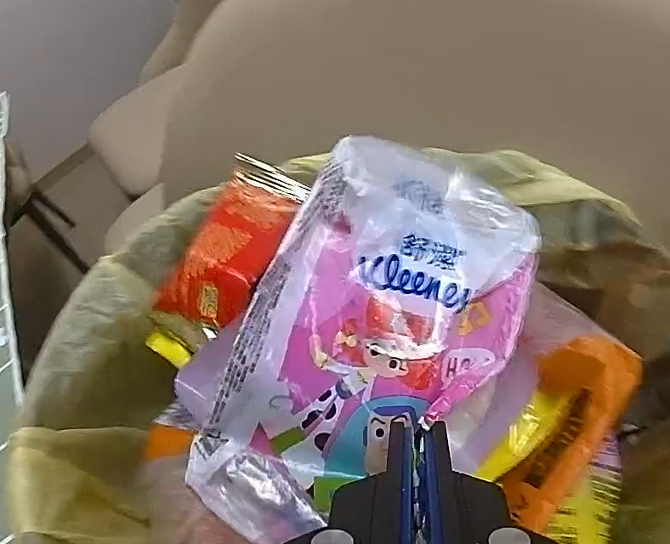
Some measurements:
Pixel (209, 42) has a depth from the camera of 24 centimetres.
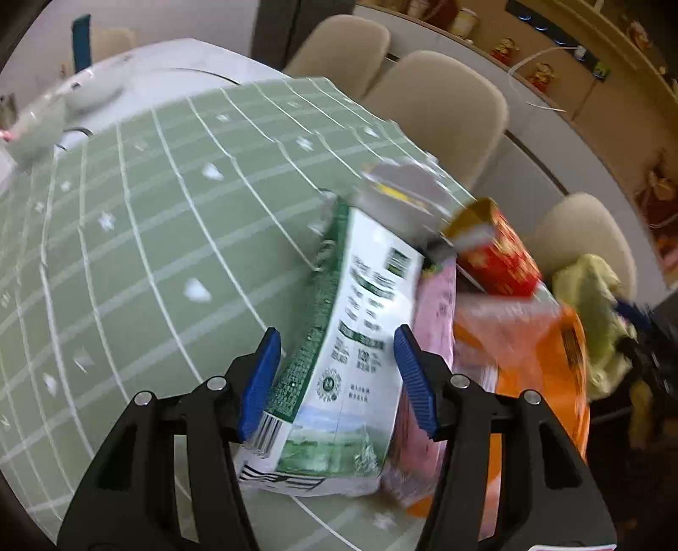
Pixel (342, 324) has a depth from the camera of 11 centimetres.
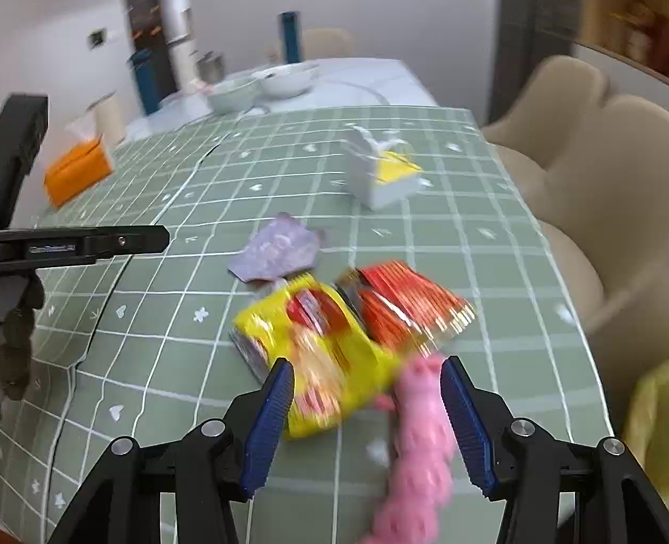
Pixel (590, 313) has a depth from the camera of 57 centimetres.
